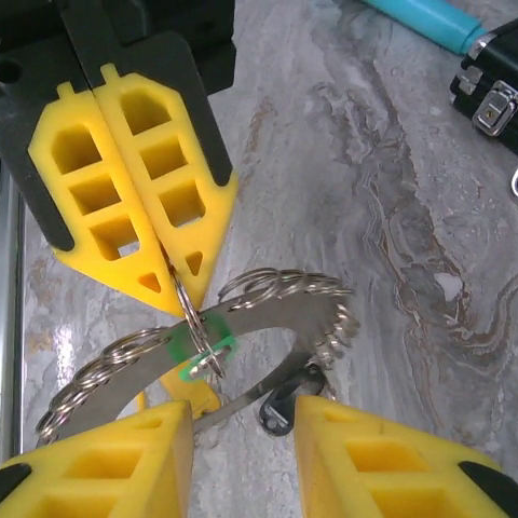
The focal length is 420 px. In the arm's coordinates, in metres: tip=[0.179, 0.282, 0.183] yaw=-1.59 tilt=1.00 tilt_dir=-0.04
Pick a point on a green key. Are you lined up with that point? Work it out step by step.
Green key: pixel (207, 348)
Where the gripper would land if it went straight down: (236, 480)
Offset right in the image: about -0.009 m
Offset up in the image: about 0.024 m
Image right, in the arm's axes = (cos(yaw), sin(yaw)) = (cos(-1.59), sin(-1.59)) = (-0.019, -1.000)
Image up, in the arm's axes = (-sin(yaw), cos(yaw)) = (1.000, -0.019)
Move = offset right * image right + offset up * image up = -0.009 * (-0.019, -1.000) + 0.024 * (1.000, -0.019) = (0.024, 0.009) m
New position = tip + move = (0.179, 0.282) + (0.024, 0.009) = (0.203, 0.291) m
Distance to move = sqrt(0.024^2 + 0.009^2) = 0.026 m
Lined up (within 0.02 m)? 0.026 >= 0.02, so no
